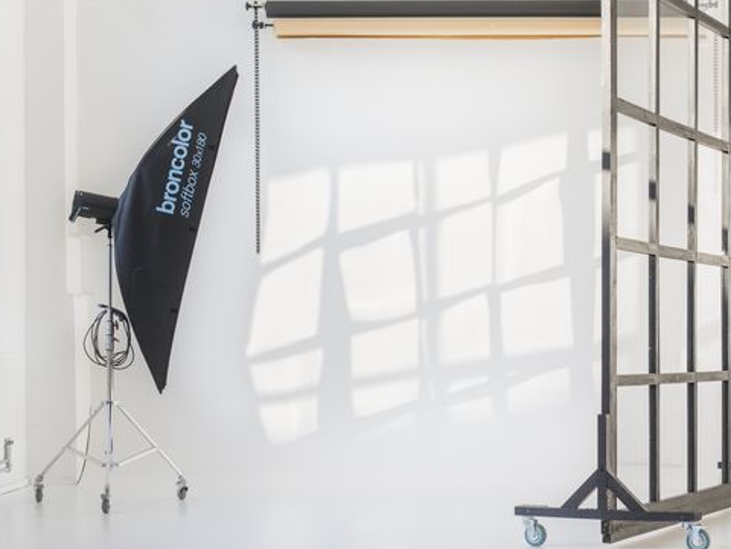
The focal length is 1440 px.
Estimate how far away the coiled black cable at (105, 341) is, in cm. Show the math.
Edge pixels: (104, 304), (104, 368)
True size ~ 27.7 cm
Apparent size = 368 - 304 = 64 px
Distance = focal length * true size / apparent size = 1440 * 27.7 / 64 = 623.2 cm
